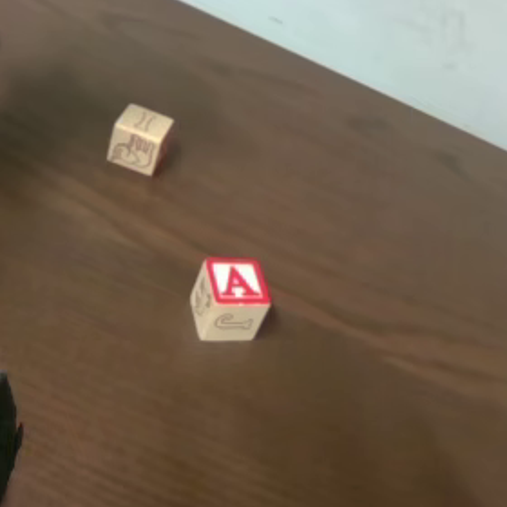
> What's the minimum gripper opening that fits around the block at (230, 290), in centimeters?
Side to side, the width of the block at (230, 290) is about 4.2 centimeters.
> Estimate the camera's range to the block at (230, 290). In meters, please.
Seen from the camera, the block at (230, 290) lies at a depth of 0.288 meters.
